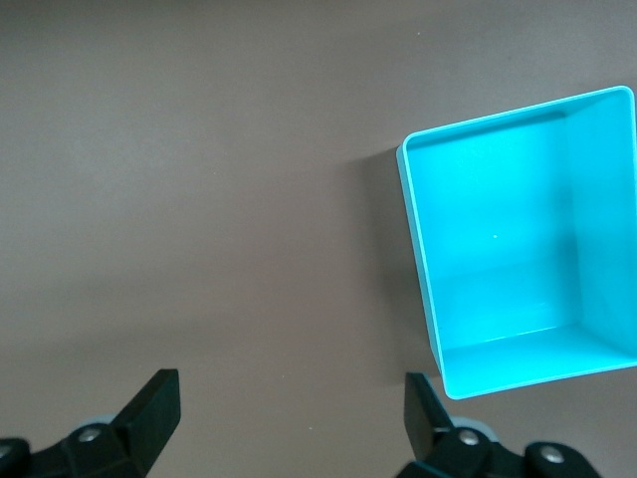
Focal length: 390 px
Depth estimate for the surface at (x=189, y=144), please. The depth is 505 millimetres.
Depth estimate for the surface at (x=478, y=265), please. The depth is 533 millimetres.
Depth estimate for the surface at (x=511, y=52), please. The depth is 476 millimetres.
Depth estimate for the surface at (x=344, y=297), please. The depth is 542 millimetres.
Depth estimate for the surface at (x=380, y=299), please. The depth is 542 millimetres.
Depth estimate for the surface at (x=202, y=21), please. The depth is 475 millimetres.
